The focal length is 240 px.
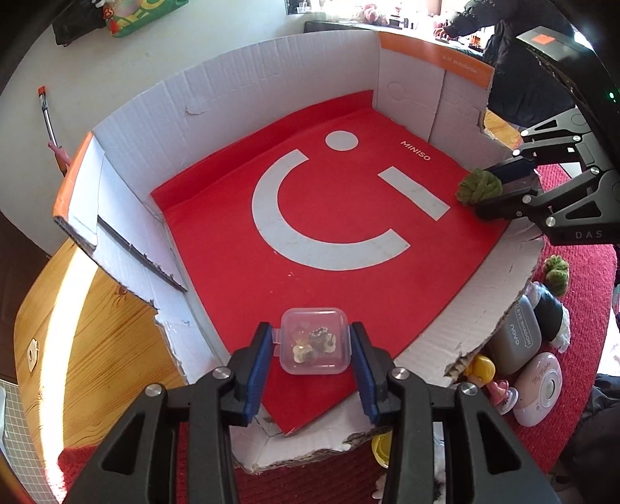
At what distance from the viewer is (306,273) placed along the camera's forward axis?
149mm

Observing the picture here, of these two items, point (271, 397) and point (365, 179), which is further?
point (365, 179)

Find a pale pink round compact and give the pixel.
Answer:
(540, 390)

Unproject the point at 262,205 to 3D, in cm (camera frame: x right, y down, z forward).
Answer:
(-3.8, -4.9, 17.7)

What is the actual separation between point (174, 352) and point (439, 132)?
0.914ft

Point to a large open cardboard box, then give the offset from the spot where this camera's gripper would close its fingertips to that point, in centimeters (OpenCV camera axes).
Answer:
(240, 92), offset (-5.6, -17.7, 1.7)

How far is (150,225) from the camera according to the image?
0.150 meters

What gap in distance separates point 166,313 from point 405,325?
0.430 feet

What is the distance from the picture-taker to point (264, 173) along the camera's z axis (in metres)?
0.193

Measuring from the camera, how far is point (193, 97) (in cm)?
12.8

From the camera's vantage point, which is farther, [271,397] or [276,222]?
[276,222]

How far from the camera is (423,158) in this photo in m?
0.193

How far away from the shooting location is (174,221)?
17.6cm

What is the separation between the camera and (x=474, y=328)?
0.094 metres

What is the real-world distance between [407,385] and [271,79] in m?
0.226

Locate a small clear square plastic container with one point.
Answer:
(315, 346)

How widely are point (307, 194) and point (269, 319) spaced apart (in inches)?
3.97

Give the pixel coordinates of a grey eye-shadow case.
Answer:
[517, 341]

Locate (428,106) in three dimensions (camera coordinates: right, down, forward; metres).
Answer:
(0.118, -0.163, 0.176)

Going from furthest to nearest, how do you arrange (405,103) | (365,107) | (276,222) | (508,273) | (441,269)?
(365,107)
(405,103)
(276,222)
(441,269)
(508,273)

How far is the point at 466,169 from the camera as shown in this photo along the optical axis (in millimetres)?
184
